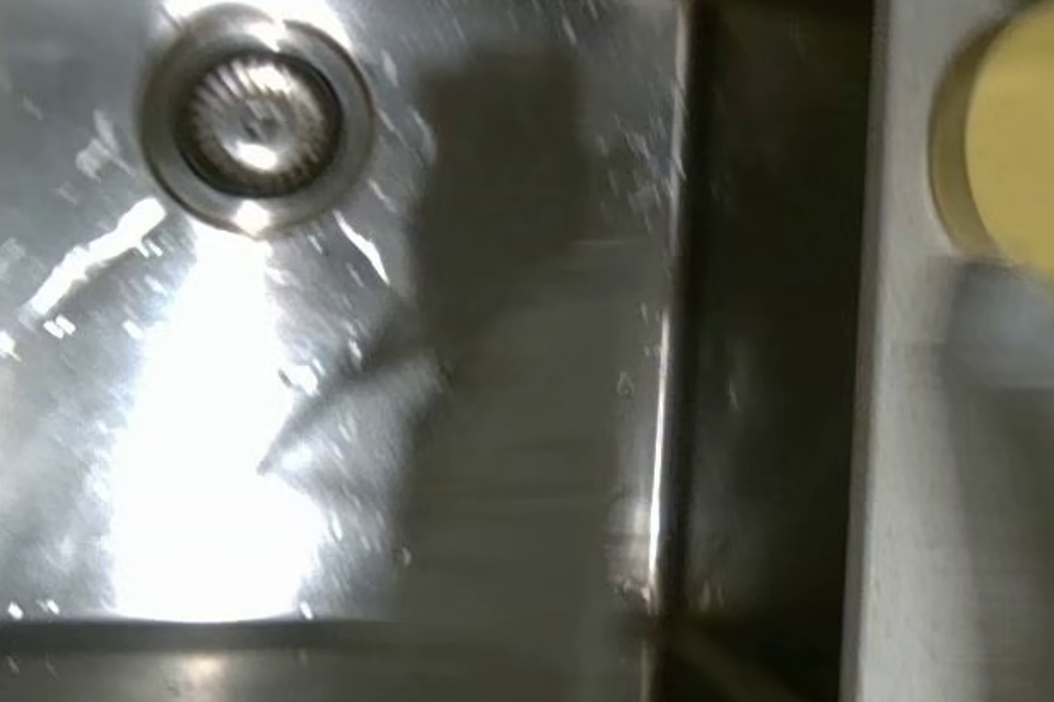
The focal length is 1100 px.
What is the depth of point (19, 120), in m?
0.563
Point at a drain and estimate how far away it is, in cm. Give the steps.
Pixel: (253, 127)
Opposite edges: (146, 90), (364, 155)
Span in the image = √((364 - 146)² + (155 - 90)²) = 227 px
Physical span ≈ 11.7 cm
Depth = focal length × physical span / span in the image = 1100 × 11.7 / 227 = 56.7 cm
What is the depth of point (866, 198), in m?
0.479
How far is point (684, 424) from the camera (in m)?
0.661
